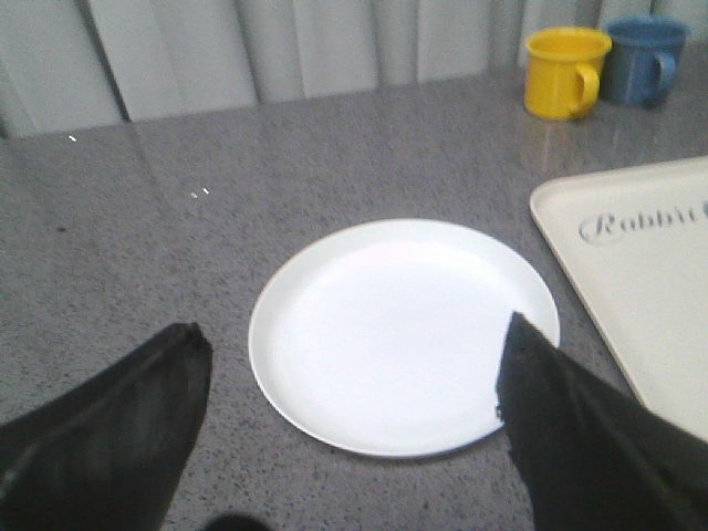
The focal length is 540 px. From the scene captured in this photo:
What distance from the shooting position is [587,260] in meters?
0.379

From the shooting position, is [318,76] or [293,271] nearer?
[293,271]

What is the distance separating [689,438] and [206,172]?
51.3 cm

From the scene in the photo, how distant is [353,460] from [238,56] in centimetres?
47.9

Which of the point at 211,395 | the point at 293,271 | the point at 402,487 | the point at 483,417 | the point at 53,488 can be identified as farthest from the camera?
the point at 293,271

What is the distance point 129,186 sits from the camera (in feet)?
1.752

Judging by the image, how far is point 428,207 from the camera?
0.455m

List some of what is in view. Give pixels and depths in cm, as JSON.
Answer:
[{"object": "plate", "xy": [398, 333], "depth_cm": 35.3}]

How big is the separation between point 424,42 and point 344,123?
0.137 meters

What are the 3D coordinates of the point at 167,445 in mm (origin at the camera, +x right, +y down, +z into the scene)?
(-32, 35, 93)

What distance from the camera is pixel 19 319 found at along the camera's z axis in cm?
40.4

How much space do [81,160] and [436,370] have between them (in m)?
0.460

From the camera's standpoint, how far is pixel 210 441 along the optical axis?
1.008 feet

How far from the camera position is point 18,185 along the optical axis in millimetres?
559

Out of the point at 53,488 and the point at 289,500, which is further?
the point at 289,500

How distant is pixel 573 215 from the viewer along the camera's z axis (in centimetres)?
41.8

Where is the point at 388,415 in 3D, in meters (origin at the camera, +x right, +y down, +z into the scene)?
(0.019, 0.099, 0.307)

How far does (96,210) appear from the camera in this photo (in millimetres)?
505
